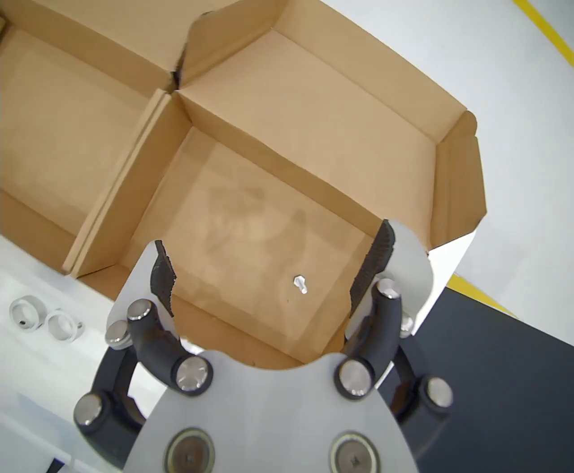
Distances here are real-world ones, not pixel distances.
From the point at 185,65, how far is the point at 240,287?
24.7 cm

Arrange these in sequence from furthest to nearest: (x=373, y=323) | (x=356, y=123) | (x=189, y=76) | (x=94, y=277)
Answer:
(x=356, y=123)
(x=94, y=277)
(x=189, y=76)
(x=373, y=323)

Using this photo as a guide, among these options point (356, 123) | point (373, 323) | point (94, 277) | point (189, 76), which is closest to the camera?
point (373, 323)

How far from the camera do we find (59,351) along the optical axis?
11.35 inches

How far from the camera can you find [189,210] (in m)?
0.27

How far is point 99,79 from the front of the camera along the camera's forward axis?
25.3 cm

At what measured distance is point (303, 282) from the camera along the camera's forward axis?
11.28 inches

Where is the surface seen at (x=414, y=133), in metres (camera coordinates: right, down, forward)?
(0.207, -0.142, 0.309)

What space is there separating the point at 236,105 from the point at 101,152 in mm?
185

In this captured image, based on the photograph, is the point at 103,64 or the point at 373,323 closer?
the point at 373,323

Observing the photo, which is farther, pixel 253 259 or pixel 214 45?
pixel 253 259

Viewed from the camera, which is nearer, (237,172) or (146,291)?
(146,291)

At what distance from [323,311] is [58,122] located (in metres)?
0.42

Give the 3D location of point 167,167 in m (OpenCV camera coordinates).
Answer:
(-0.132, -0.075, 0.265)

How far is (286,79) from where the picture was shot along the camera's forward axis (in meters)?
0.25

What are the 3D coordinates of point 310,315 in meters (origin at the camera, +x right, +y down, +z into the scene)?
(0.047, 0.118, 0.294)

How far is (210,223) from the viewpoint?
0.28 m

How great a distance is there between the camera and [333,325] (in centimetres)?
29.7

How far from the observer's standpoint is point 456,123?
0.31 metres

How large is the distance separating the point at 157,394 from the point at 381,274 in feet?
1.23

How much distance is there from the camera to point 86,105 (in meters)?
0.26

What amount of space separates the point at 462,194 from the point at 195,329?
1.117ft

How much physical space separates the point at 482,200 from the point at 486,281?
1.32 m
